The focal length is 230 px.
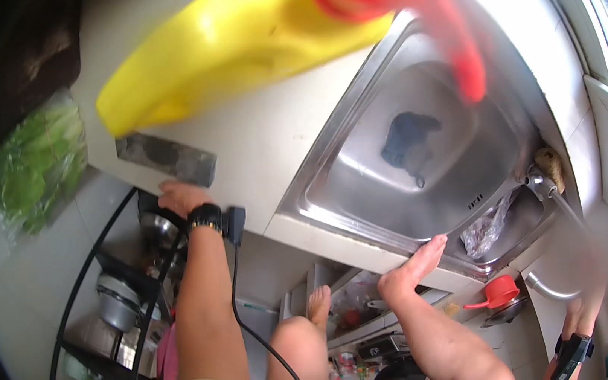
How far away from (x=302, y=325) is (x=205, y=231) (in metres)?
0.236

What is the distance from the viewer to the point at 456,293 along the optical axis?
2.046ft

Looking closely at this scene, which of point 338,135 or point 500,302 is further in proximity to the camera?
point 500,302

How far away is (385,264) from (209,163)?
0.435m

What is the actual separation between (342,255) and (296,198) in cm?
18.2

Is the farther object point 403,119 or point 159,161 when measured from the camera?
point 403,119

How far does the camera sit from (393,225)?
1.601 feet

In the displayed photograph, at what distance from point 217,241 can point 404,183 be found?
500 mm

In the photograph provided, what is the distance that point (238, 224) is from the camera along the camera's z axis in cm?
39.4

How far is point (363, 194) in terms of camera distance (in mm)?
528

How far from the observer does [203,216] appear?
13.97 inches

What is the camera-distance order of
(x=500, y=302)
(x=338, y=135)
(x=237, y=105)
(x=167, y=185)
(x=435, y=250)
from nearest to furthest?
(x=237, y=105) → (x=338, y=135) → (x=167, y=185) → (x=435, y=250) → (x=500, y=302)

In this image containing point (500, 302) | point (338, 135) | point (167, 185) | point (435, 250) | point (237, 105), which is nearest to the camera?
point (237, 105)

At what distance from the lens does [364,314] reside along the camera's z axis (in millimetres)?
1348

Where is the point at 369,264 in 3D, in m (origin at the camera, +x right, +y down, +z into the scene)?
(0.152, 0.173, 0.507)

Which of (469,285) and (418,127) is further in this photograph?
(469,285)

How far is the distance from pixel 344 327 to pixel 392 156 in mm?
1408

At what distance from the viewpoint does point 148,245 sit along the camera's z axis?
1127 mm

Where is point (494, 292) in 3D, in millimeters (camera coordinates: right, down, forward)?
(652, 344, 537)

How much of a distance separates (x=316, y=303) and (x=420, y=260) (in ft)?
1.328

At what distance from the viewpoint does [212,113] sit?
29.5cm

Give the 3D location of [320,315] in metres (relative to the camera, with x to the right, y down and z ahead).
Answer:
(0.051, 0.411, 0.679)

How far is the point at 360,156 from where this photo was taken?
575 mm
